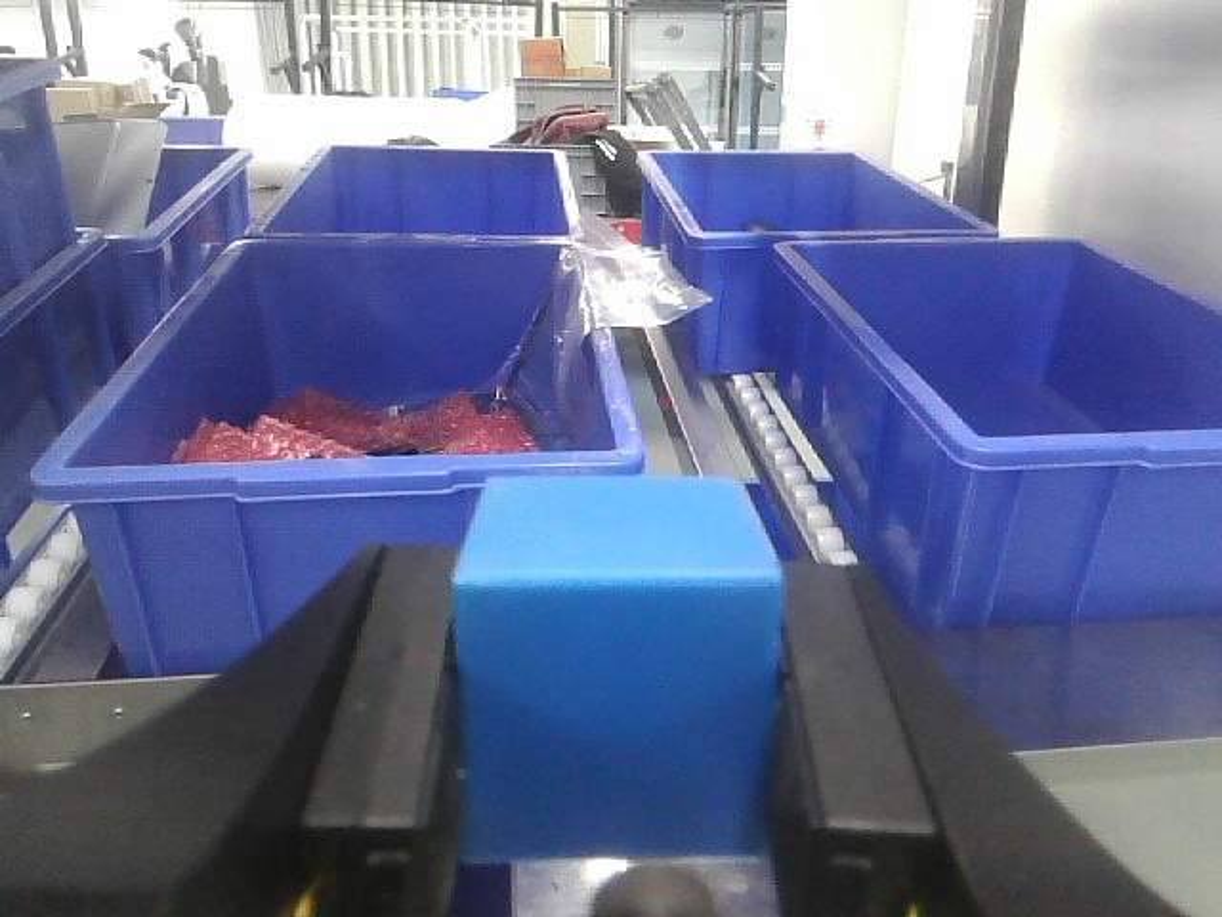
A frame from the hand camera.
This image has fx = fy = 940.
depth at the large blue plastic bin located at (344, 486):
54.3 centimeters.
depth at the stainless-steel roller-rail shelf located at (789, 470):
88.3 centimeters.
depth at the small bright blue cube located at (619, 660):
9.6 centimeters.
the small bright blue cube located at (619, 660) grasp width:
3.2 centimeters.
